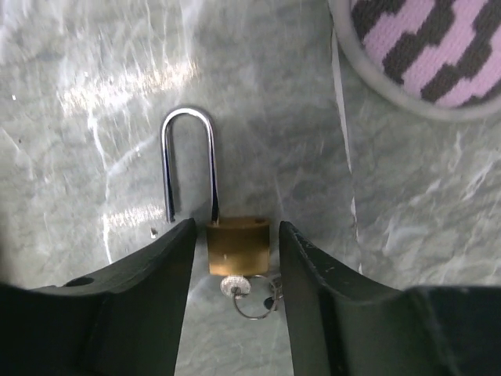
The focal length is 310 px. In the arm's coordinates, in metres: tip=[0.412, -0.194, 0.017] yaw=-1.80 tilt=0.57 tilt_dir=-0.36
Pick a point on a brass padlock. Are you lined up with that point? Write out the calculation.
Brass padlock: pixel (237, 239)
Spot straight below the gripper: (237, 226)
Error right in the picture: about -0.001 m
Error up in the picture: about -0.002 m
Picture right, in the arm's axes = (cos(yaw), sin(yaw)) = (cos(-1.80), sin(-1.80)) = (-0.227, -0.974)
Picture up, in the arm's axes = (-sin(yaw), cos(yaw)) = (0.974, -0.227)
Move = error right * picture right + error up * picture up = -0.001 * (-0.227, -0.974) + (-0.002) * (0.974, -0.227) = (-0.002, 0.001) m
New position = tip + move = (0.412, -0.194) + (-0.002, 0.001) = (0.410, -0.193) m
Length of the move = sqrt((-0.002)^2 + 0.001^2) = 0.002 m
Lined up (within 0.02 m)? 0.002 < 0.02, so yes
